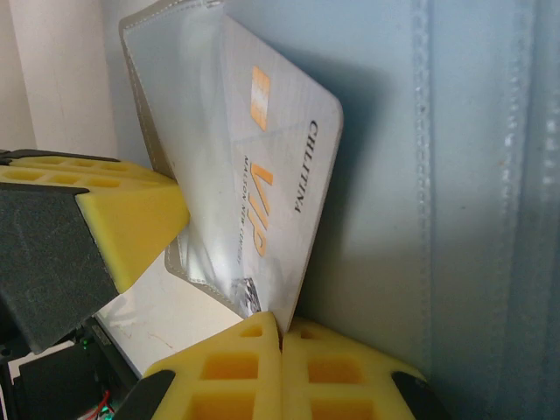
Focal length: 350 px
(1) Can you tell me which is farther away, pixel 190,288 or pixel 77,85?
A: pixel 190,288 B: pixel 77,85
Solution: B
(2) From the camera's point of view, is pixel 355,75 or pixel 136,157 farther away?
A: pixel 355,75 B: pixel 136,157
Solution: B
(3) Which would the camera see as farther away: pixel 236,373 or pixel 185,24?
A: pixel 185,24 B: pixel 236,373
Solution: A
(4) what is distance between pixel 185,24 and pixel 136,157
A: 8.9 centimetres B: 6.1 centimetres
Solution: A
